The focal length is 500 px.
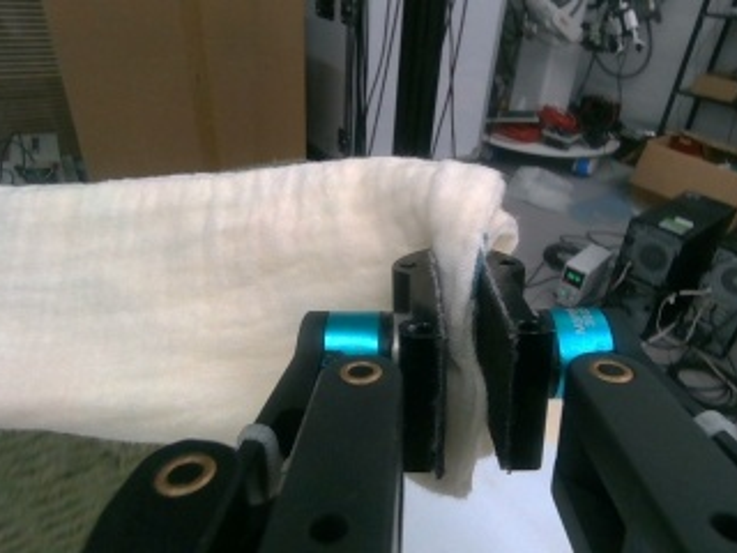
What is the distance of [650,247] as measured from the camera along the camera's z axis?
1408mm

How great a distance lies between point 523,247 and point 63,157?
1.93m

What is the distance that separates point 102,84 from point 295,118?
63.4cm

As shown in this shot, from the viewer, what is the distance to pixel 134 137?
1638mm

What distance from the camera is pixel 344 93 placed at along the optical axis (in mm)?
2176

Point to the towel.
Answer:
(148, 323)

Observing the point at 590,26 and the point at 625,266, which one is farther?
the point at 590,26

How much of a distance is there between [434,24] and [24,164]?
5.002 ft

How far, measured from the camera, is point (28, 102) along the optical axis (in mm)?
2480

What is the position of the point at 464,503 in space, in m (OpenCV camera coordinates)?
(0.066, 0.157, 0.341)

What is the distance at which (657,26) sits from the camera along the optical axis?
109.35 inches

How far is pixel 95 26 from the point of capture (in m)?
1.44

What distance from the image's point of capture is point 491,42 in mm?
2171

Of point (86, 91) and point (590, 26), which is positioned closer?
point (86, 91)

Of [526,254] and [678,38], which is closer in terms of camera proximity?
[526,254]

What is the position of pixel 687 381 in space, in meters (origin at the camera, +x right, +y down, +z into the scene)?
(0.923, 0.303, 1.380)

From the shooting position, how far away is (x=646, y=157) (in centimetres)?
233.1

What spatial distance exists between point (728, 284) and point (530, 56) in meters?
1.89
